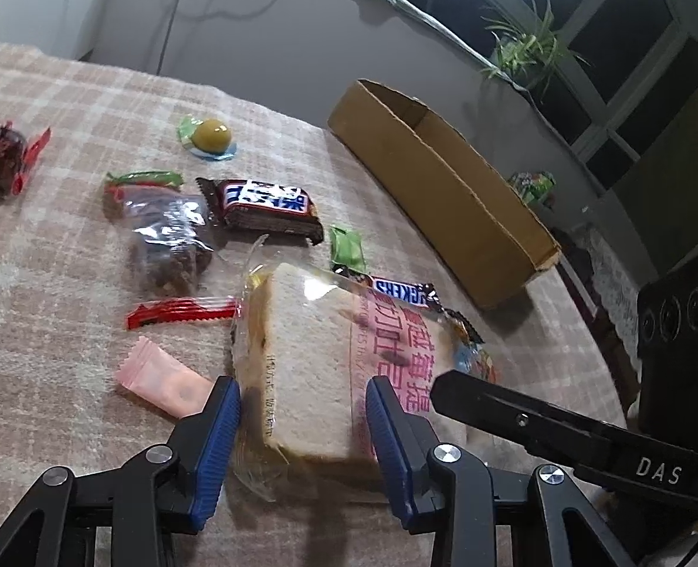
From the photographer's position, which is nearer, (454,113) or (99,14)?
(99,14)

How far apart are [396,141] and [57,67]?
0.307 meters

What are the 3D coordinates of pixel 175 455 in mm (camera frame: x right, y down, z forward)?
(-38, 39, 67)

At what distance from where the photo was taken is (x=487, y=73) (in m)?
0.698

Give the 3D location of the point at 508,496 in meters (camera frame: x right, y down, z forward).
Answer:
(0.037, 0.047, 0.065)

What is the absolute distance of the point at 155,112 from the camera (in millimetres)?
216

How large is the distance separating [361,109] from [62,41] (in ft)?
1.531

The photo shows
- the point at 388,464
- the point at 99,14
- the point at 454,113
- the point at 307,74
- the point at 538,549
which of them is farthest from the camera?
the point at 454,113

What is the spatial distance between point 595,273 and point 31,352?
4.910 ft

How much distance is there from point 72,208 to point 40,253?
33 millimetres

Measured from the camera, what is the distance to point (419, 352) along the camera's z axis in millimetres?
153

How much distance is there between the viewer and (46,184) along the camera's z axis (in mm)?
132

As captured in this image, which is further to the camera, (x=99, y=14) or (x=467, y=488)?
(x=99, y=14)

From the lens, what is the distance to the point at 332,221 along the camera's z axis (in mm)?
249

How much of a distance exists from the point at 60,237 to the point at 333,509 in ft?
0.553

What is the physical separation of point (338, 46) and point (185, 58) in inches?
11.83

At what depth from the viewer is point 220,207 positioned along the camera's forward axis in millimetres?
175

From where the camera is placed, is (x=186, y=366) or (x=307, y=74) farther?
(x=307, y=74)

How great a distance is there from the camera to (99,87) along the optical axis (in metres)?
0.199

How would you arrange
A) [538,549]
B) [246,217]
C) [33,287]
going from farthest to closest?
1. [246,217]
2. [33,287]
3. [538,549]

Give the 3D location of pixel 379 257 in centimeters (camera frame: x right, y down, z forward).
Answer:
(2.2, -1.9, 25.6)

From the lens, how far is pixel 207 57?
0.558m

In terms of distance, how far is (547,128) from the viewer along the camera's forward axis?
33.05 inches
